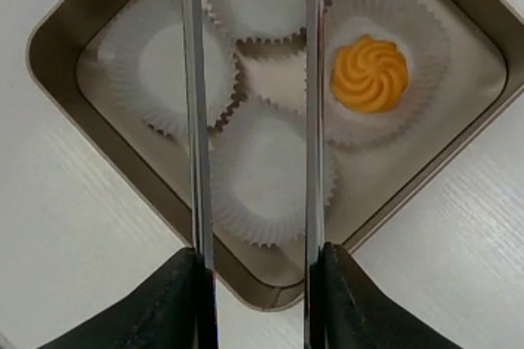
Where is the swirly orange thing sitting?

It is in a white paper cup inside the metal tin.

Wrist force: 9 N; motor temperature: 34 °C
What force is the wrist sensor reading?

9 N

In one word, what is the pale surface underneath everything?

Table

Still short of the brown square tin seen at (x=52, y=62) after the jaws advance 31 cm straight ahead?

No.

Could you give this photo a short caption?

Gripper over a pan of paper liners

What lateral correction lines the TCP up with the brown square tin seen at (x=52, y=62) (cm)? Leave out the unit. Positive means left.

+11.4

